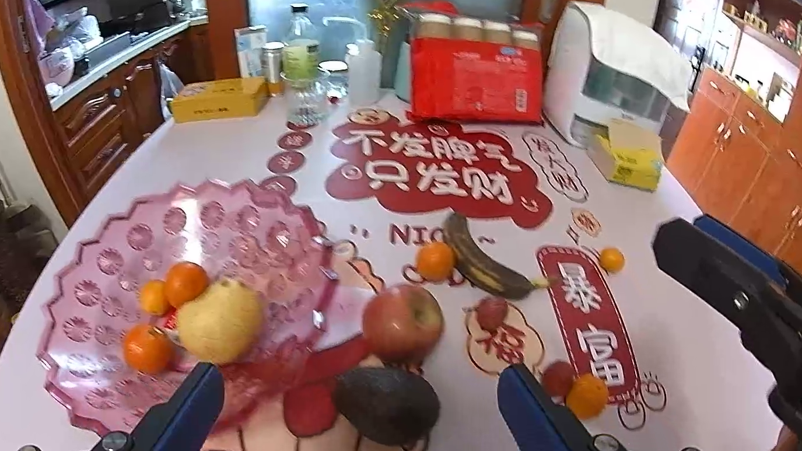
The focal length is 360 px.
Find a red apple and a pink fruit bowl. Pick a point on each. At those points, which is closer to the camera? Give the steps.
Red apple: at (402, 321), depth ≈ 26.5 cm
Pink fruit bowl: at (241, 223), depth ≈ 35.1 cm
Compare the depths: 26.5 < 35.1
Answer: red apple
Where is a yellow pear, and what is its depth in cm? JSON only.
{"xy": [219, 320], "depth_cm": 24.9}
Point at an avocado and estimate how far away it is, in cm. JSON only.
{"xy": [387, 404], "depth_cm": 22.4}
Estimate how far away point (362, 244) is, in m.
0.392
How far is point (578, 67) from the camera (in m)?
0.490
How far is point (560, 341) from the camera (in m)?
0.313
